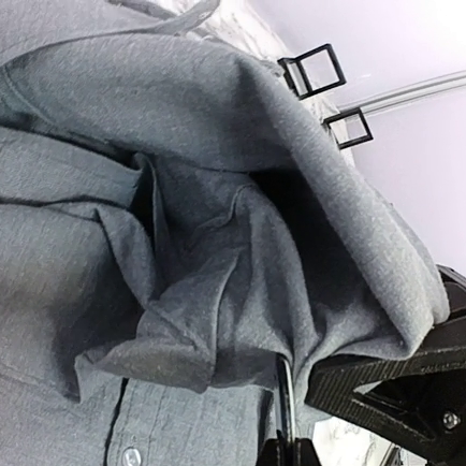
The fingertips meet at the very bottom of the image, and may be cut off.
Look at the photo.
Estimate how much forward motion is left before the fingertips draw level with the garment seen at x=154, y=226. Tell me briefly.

Around 9.2 centimetres forward.

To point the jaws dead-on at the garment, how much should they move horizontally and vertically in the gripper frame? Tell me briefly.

6.3 centimetres left and 3.6 centimetres up, roughly.

